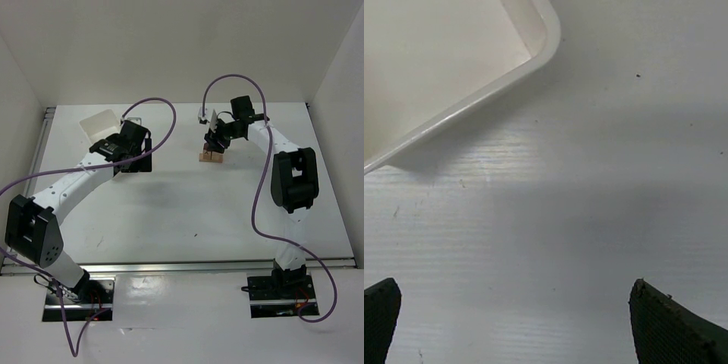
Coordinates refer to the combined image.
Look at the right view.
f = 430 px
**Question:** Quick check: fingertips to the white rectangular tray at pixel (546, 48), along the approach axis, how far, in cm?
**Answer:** 9.5 cm

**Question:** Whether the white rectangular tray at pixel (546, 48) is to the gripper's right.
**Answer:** Yes

